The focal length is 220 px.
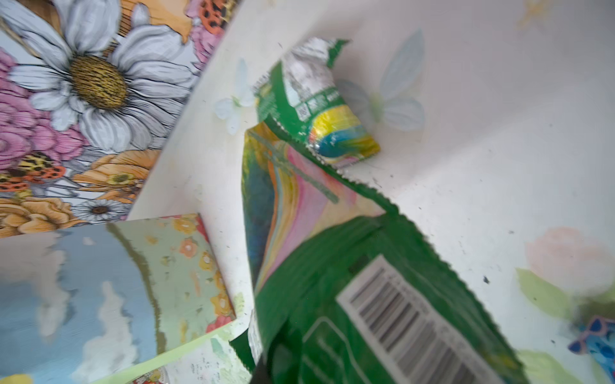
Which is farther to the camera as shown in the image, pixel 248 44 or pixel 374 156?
pixel 248 44

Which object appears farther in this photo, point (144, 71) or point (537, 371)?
point (144, 71)

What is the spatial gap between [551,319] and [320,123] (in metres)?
0.23

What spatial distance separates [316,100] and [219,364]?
0.46 meters

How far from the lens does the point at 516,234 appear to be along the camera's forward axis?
0.17 meters

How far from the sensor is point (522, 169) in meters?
0.17

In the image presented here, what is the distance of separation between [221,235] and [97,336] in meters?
0.20

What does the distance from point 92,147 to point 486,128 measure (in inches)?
27.55

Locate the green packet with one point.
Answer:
[366,299]

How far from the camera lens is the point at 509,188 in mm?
171

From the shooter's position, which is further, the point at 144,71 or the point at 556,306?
the point at 144,71

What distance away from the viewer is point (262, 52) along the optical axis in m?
0.33

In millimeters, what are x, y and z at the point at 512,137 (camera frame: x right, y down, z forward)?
(167, -49, 169)

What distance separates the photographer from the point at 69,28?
1.041 feet

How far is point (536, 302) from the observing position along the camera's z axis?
0.538 feet

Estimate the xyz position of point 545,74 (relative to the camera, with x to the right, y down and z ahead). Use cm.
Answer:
(18.0, -9.0, 15.9)

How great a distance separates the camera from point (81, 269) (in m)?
0.27

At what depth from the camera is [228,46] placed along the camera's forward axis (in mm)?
373
